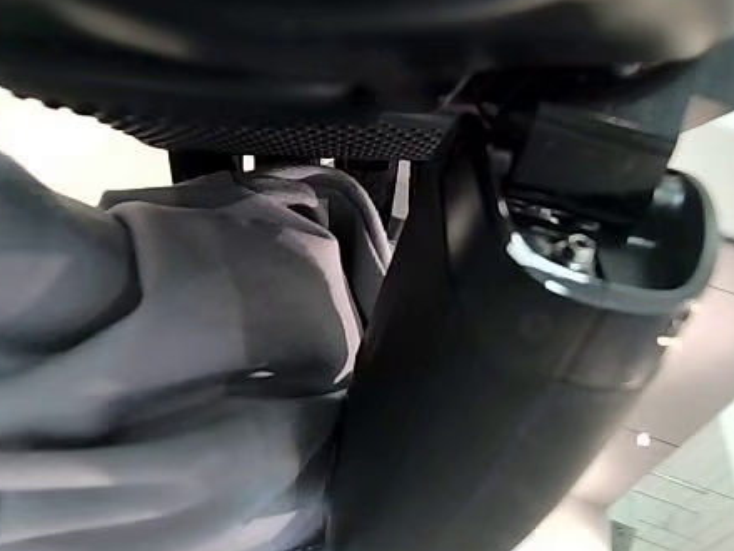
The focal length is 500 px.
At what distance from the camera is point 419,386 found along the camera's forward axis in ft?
0.255

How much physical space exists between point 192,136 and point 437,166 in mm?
35

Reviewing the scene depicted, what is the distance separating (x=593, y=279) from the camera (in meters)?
0.062

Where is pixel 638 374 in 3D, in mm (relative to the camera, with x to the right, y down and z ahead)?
(35, 13, 68)

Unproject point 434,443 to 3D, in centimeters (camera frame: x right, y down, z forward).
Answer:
(1.0, 2.6, 8.0)

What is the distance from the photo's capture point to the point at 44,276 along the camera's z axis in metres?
0.080

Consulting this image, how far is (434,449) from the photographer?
81 mm

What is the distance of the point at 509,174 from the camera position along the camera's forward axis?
2.62 inches

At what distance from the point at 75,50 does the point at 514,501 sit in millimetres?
88

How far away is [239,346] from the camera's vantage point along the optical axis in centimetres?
8.0

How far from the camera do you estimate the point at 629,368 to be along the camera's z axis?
0.220 feet

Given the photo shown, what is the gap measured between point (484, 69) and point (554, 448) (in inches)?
2.13

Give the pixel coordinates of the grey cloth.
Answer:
(72, 384)

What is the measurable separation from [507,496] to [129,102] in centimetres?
8.0

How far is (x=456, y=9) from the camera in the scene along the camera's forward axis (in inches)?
2.05
